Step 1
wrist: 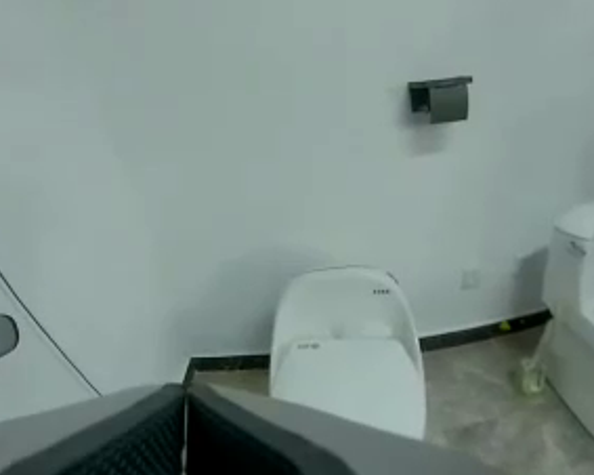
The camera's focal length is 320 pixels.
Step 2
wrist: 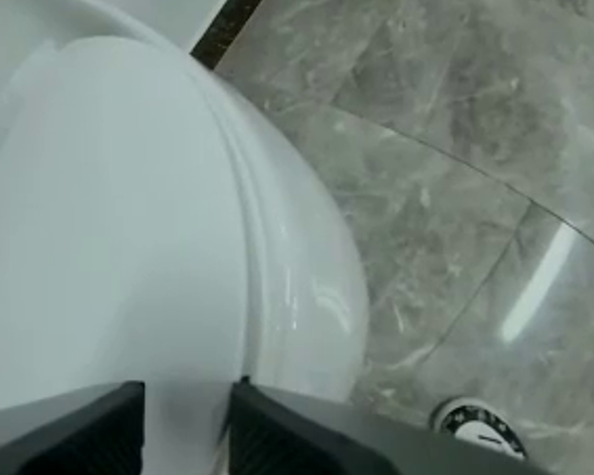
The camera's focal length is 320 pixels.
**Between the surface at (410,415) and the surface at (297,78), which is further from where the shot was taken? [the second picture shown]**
The surface at (297,78) is the more distant one.

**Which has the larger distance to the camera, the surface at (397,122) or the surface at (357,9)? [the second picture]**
The surface at (357,9) is more distant.

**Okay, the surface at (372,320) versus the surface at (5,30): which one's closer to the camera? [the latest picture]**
The surface at (5,30) is the nearer one.

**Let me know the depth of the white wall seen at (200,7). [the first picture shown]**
Roughly 0.856 m.

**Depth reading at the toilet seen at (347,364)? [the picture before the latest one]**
0.858 m.

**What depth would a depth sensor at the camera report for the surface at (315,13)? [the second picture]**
It's 0.719 m away.

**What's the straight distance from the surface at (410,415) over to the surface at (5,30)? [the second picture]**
Just about 0.740 m.

